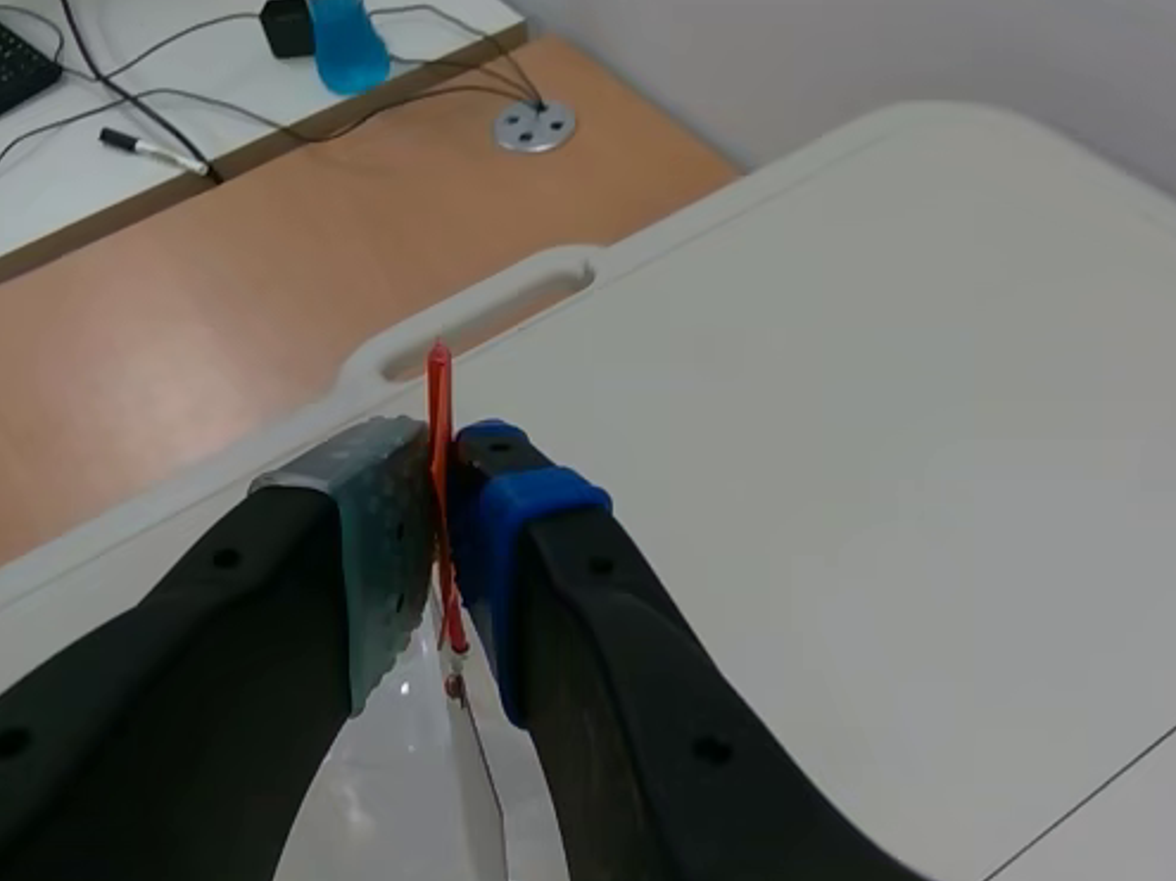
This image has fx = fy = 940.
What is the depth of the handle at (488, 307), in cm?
43.2
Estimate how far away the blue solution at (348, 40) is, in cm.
86.4
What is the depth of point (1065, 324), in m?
0.380
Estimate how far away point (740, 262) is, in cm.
41.7
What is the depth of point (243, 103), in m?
0.888
